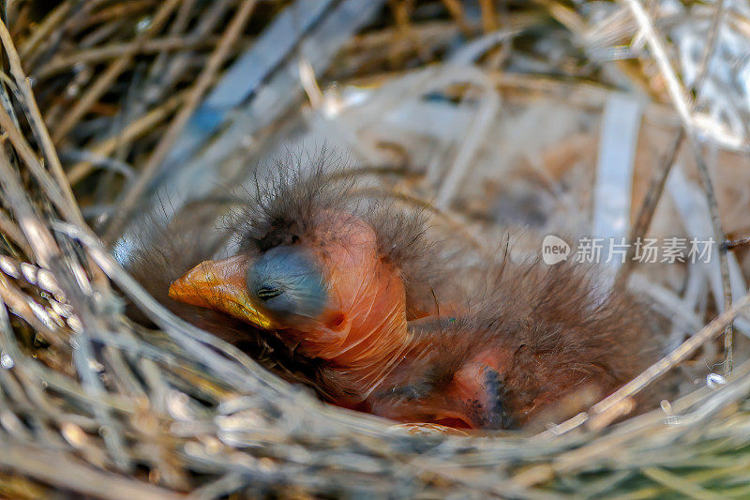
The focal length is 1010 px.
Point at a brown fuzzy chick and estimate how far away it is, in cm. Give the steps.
Position in the image: (386, 282)
Endpoints: (139, 260), (634, 372)
Apparent span = √((634 - 139)² + (372 - 260)²) = 508 px
Actual span ≈ 5.5 cm
Depth = focal length · actual span / apparent span = 1010 · 5.5 / 508 = 10.9 cm
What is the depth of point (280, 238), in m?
0.102
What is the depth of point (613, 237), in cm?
13.6
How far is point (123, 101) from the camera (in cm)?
14.8
